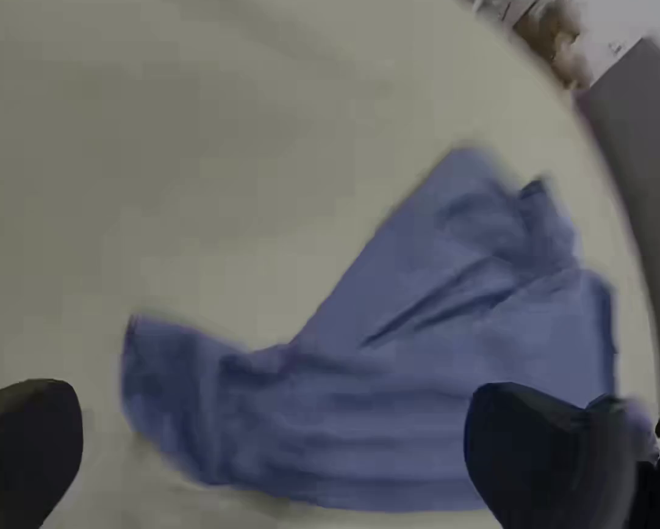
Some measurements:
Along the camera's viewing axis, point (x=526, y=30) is 166.5 inches out.
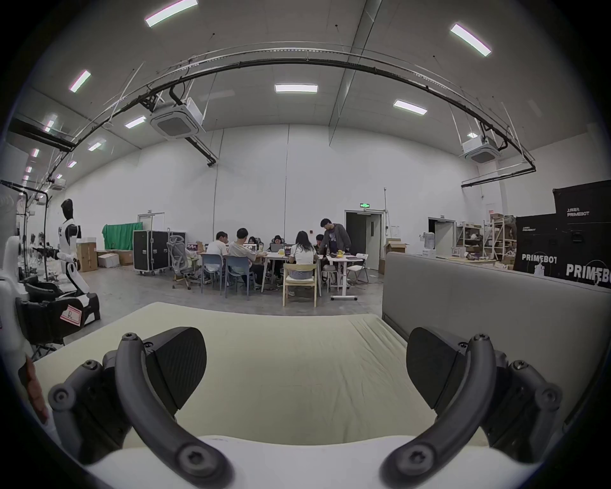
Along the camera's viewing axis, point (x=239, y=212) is 232.3 inches out.
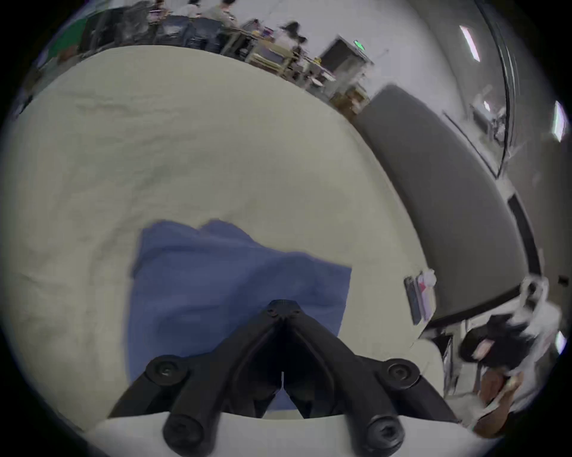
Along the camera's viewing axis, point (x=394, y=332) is 11.2 inches out.
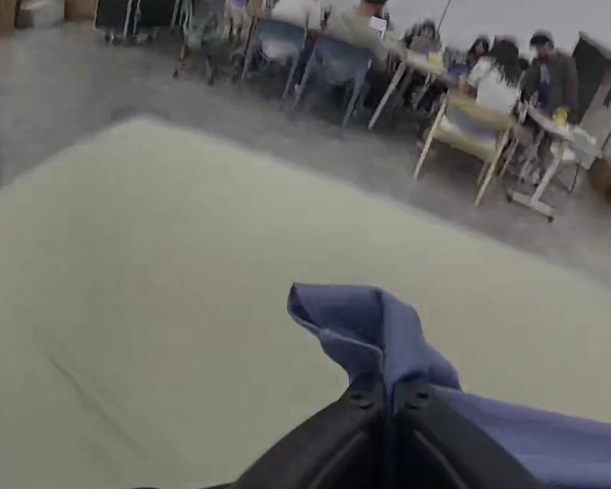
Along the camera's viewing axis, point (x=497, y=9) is 150.6 inches out.
